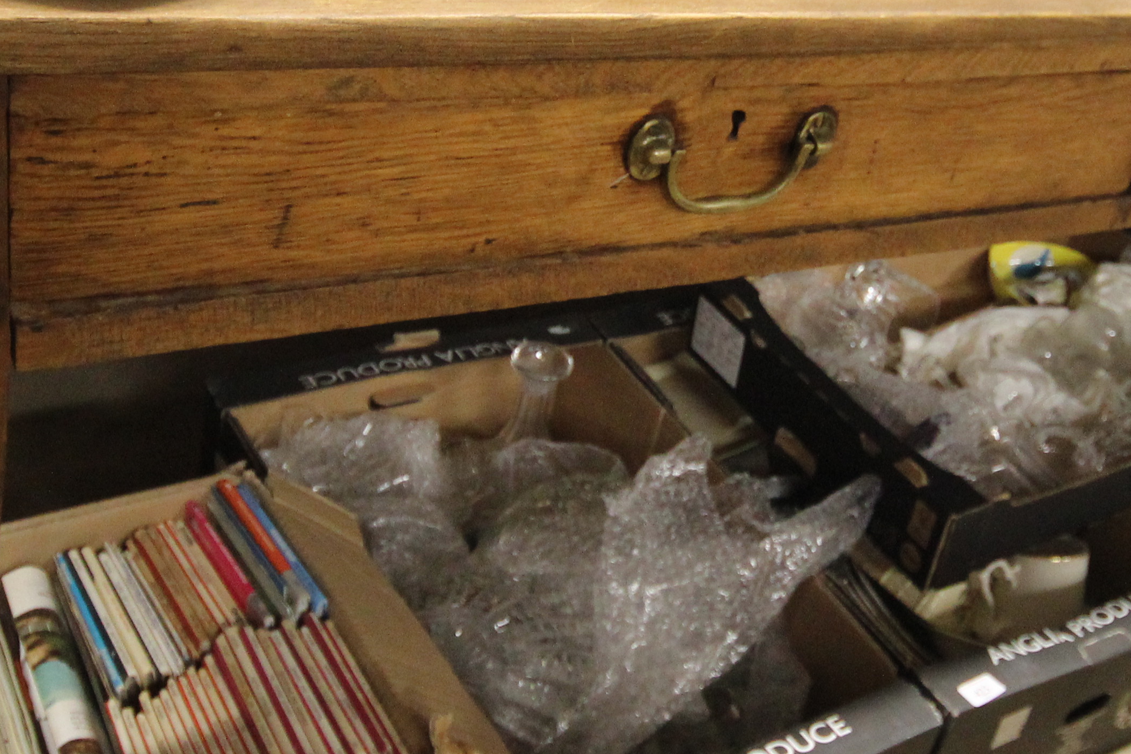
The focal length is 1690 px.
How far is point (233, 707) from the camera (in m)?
1.121
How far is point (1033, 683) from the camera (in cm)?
132.4
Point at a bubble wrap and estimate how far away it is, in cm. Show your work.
Location: (579, 581)
Endpoints: (272, 465), (801, 681)
Size in the image = sqrt((801 - 272)**2 + (681 - 465)**2) = 571 px
Real size ~ 44.8 cm
Depth = focal length * real size / size in the image = 1690 * 44.8 / 571 = 132.6 cm
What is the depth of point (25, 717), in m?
1.134
